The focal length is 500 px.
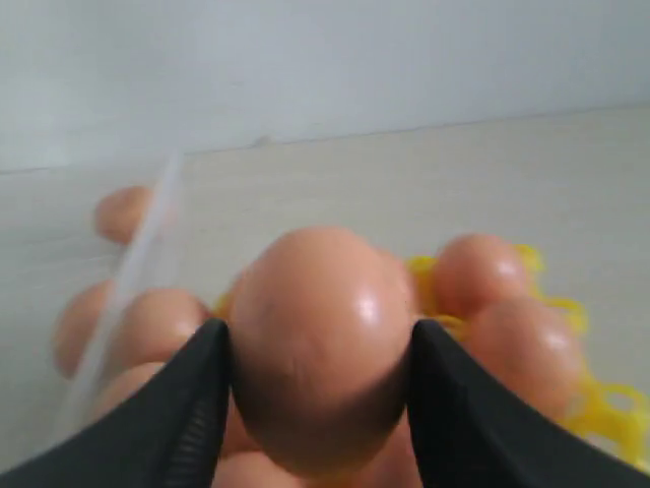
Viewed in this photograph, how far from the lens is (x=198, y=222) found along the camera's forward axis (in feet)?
1.36

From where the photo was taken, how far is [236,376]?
0.11 meters

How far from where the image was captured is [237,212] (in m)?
0.42

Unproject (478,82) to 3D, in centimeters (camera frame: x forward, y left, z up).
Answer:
(47.1, -14.5, 13.0)

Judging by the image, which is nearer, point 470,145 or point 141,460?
point 141,460

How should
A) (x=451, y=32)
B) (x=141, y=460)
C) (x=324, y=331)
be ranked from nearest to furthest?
(x=141, y=460)
(x=324, y=331)
(x=451, y=32)

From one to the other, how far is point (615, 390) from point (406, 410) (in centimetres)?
15.7

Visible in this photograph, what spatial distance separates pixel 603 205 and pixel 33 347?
38.0 cm

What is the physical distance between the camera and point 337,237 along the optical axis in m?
0.11

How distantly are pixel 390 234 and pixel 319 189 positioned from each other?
3.80 inches

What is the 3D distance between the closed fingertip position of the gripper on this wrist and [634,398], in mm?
174

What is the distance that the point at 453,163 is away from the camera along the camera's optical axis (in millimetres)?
437

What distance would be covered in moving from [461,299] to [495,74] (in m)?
0.32

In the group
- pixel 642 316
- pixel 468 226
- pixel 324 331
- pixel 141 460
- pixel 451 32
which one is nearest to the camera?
pixel 141 460

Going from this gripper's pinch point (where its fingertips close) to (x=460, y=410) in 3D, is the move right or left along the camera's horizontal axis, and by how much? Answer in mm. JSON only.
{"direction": "right", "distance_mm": 23}

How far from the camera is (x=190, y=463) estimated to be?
8.8cm

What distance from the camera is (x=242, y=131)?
0.52 metres

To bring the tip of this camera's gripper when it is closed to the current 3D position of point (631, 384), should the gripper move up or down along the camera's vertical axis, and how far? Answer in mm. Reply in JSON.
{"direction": "down", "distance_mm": 41}

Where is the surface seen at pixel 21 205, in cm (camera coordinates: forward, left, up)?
(47.6, 28.4, 1.5)

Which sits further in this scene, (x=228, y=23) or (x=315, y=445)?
(x=228, y=23)

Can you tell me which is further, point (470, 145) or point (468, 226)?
point (470, 145)

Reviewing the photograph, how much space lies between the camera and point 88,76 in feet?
1.62

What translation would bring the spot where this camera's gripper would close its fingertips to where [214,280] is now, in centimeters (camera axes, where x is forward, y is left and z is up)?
(22.5, 7.4, -0.8)

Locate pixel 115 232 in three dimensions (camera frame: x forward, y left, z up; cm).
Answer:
(36.1, 14.9, -0.7)

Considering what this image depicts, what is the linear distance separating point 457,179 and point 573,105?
161 millimetres

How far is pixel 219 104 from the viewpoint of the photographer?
1.641 feet

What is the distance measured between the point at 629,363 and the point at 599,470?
20.8cm
